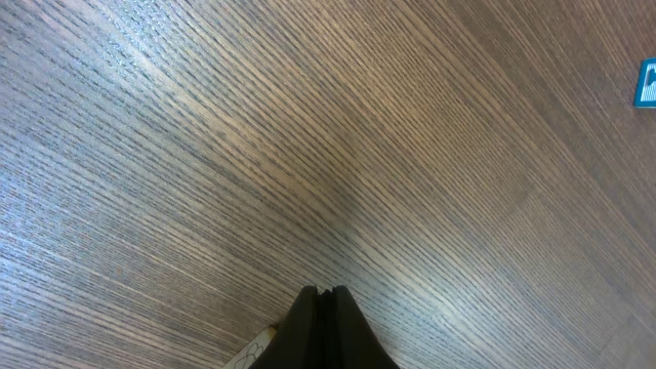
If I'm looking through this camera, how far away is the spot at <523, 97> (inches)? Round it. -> It's roughly 7 inches from the lens.
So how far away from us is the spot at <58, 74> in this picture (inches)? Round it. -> Somewhere near 5 inches.
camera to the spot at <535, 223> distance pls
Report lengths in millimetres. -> That's 206 millimetres.
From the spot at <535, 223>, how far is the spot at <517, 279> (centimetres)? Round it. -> approx 4 centimetres
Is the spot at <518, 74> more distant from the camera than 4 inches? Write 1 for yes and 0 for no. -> 1
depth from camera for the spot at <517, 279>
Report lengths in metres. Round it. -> I'd estimate 0.21 metres.
